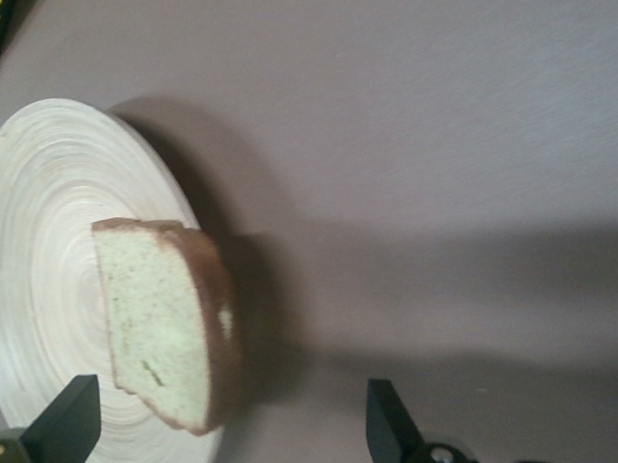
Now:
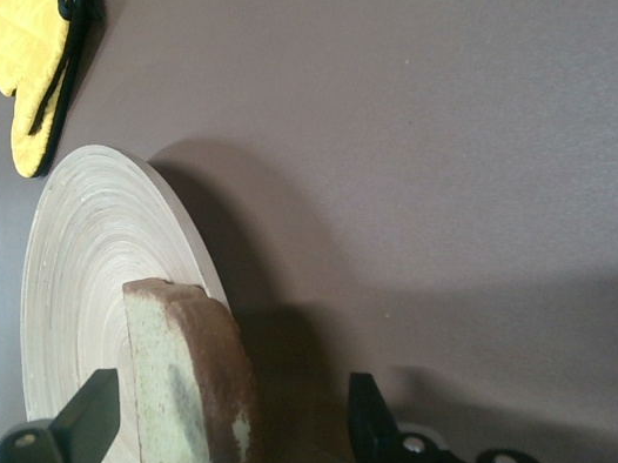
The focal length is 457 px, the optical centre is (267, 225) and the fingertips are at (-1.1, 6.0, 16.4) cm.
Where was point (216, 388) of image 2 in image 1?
[209, 289]
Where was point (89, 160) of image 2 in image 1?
[53, 112]
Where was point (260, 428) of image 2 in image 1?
[238, 315]
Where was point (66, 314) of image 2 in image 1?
[18, 254]
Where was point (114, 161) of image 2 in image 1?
[83, 114]
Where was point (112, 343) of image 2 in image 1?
[70, 278]
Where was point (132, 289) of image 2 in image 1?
[107, 226]
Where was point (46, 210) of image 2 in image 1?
out of view
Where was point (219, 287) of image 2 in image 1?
[195, 220]
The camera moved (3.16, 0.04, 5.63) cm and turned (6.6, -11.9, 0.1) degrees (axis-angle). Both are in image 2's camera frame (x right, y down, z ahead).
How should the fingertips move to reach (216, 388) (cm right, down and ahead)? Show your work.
Same point in image 1: (209, 289)
Lens distortion: small
With the camera's turn undone = (209, 289) rotated by (-6.6, 11.9, -0.1) degrees = (304, 344)
Disparity in x = 304 - 216 = 88 px
Pixels from centre = 304 - 267 = 37 px
Depth = (focal length × move right - pixels from centre × move ahead) / disparity = (457 × 3.16 - 37 × 5.63) / 88 = (1444.12 - 208.31) / 88 = 1235.81 / 88 = 14.0 cm
Right of the camera = (x - centre x) × depth / focal length = (216 - 267) × 14.0 / 457 = -1.6 cm
Down from the camera = (y - centre y) × depth / focal length = (388 - 225) × 14.0 / 457 = 5.0 cm
Offset = (right, down, depth) - fingertips = (-1.6, 5.0, 14.0) - (-1.1, 6.0, 16.4) = (-0.5, -1.0, -2.4) cm
Would the fingertips close on that exact spot? maybe
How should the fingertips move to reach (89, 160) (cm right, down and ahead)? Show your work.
Same point in image 1: (53, 112)
Lens distortion: small
With the camera's turn undone = (53, 112) rotated by (-6.6, 11.9, -0.1) degrees = (163, 173)
Disparity in x = 163 - 89 = 74 px
Pixels from centre = 163 - 267 = -104 px
Depth = (focal length × move right - pixels from centre × move ahead) / disparity = (457 × 3.16 - (-104) × 5.63) / 74 = (1444.12 - (-585.52)) / 74 = 2029.64 / 74 = 27.4 cm
Right of the camera = (x - centre x) × depth / focal length = (89 - 267) × 27.4 / 457 = -10.7 cm
Down from the camera = (y - centre y) × depth / focal length = (160 - 225) × 27.4 / 457 = -3.9 cm
Offset = (right, down, depth) - fingertips = (-10.7, -3.9, 27.4) - (-1.1, 6.0, 16.4) = (-9.6, -9.9, 11.0) cm
Would the fingertips close on that exact spot? no
